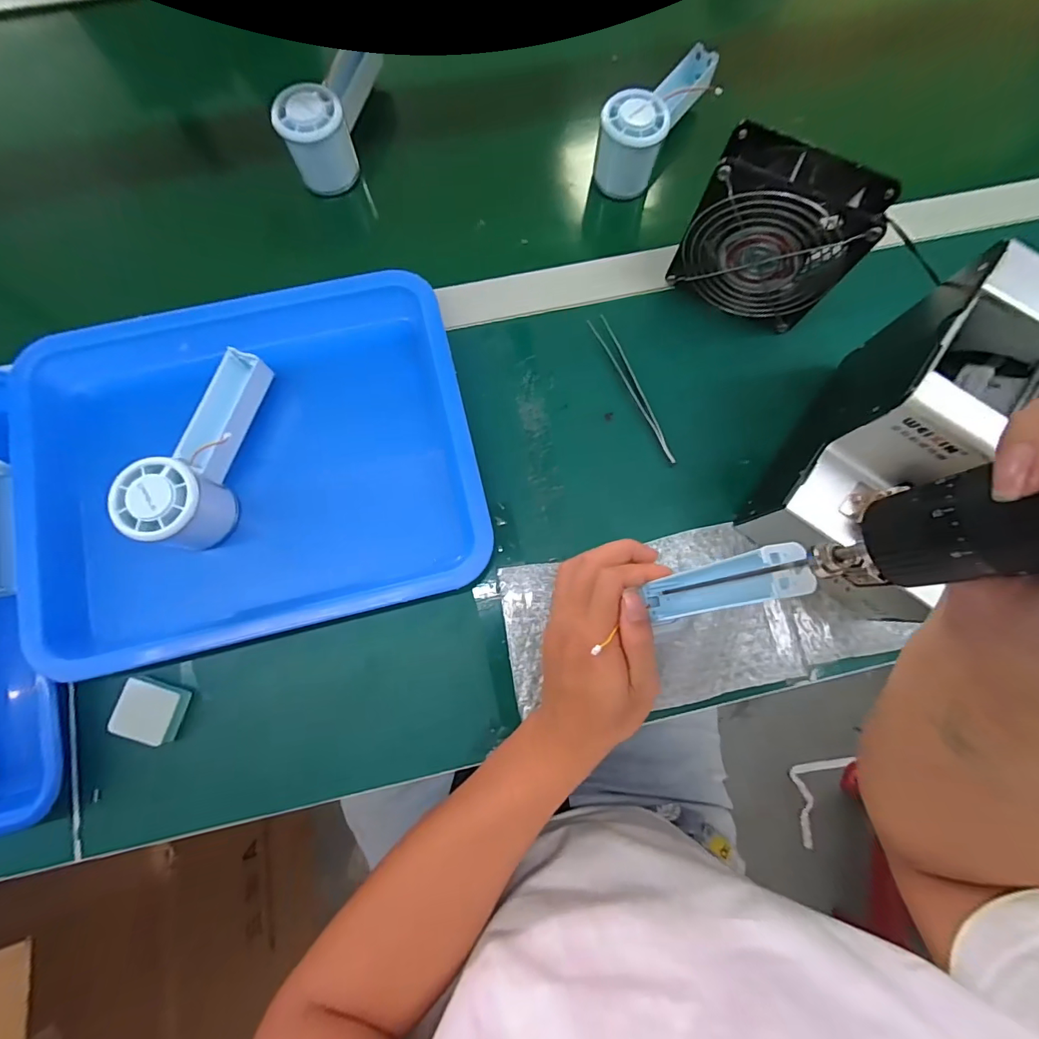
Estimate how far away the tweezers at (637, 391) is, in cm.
40.0
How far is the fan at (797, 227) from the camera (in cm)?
36.7
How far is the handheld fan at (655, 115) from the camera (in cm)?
44.0
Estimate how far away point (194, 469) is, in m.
0.323
